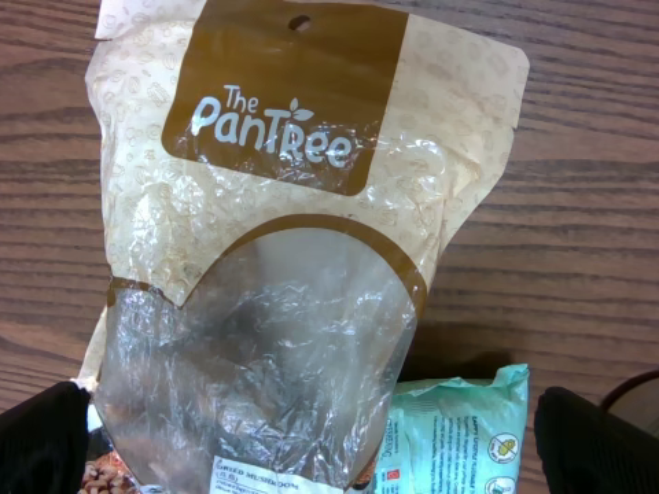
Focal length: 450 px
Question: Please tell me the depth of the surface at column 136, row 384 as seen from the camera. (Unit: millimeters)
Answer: 166 millimeters

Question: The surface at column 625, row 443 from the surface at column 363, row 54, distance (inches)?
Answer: 4.8 inches

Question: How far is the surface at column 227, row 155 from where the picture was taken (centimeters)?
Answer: 14.5 centimeters

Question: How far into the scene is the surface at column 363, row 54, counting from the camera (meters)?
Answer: 0.140 meters

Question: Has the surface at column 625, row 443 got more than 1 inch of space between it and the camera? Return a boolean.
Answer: True

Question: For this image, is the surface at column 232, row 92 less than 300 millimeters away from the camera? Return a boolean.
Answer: True

